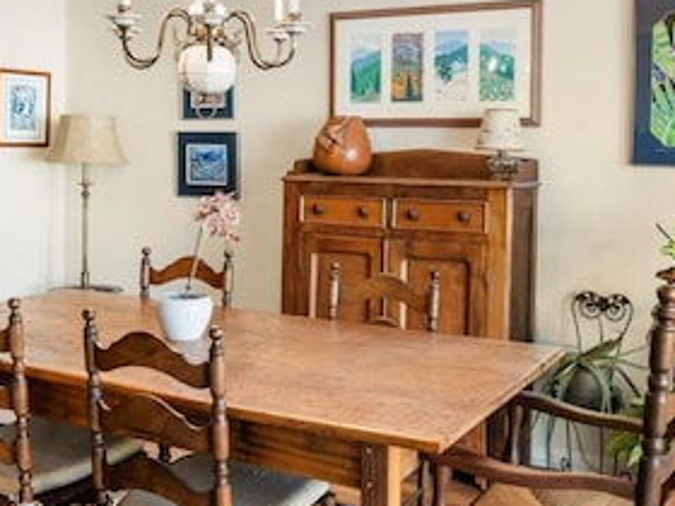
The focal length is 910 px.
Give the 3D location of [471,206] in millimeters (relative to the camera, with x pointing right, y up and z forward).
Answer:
(512, 184, 3505)

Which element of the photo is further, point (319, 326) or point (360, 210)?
point (360, 210)

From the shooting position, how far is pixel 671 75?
11.5 ft

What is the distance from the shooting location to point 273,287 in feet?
14.8

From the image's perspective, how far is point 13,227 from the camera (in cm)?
486

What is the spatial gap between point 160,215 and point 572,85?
88.9 inches

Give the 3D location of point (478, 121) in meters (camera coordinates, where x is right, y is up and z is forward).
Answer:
(0.61, 0.57, 3.90)

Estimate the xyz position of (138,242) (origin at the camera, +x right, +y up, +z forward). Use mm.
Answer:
(-1072, 63, 4912)

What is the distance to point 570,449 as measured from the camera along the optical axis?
151 inches

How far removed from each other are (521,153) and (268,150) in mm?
1293

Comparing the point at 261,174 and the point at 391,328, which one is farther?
the point at 261,174

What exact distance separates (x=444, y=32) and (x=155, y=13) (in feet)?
5.40

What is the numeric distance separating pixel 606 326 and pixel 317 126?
1.58 meters

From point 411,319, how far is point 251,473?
4.74ft

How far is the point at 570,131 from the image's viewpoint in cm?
373

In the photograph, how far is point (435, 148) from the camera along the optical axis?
4.01 metres

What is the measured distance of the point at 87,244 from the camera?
5081 millimetres

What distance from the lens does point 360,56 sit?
13.6ft

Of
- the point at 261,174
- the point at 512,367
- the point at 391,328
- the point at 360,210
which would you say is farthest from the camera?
the point at 261,174

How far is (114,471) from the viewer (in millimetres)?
2148

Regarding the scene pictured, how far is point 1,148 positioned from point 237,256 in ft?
4.56

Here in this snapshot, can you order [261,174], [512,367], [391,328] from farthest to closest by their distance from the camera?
[261,174] → [391,328] → [512,367]

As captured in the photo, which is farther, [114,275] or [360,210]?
[114,275]
